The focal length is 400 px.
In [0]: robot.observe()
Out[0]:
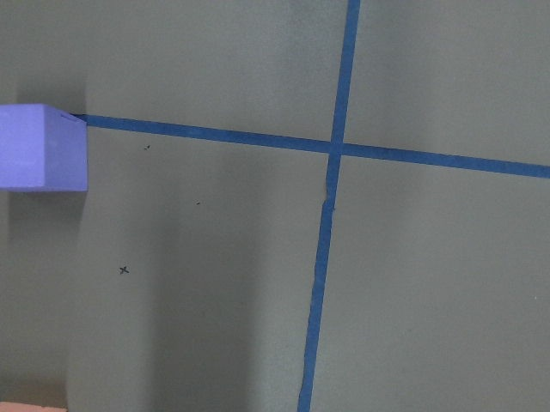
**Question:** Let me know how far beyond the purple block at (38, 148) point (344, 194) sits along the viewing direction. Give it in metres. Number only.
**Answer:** 0.052

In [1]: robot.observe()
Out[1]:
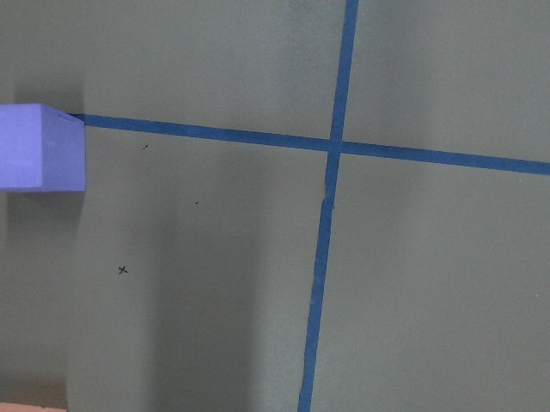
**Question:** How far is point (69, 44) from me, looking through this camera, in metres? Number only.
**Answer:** 0.342

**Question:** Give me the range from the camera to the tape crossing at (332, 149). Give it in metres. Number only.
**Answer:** 0.332

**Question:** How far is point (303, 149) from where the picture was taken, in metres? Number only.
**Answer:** 0.333

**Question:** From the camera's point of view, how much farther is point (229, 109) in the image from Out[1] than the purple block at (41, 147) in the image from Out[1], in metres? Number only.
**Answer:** 0.055

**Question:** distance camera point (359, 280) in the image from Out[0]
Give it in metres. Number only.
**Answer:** 0.331

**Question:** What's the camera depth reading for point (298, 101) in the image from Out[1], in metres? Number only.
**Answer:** 0.333

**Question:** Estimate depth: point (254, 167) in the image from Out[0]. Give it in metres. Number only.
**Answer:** 0.336

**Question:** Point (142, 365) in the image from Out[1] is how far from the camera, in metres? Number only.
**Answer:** 0.336

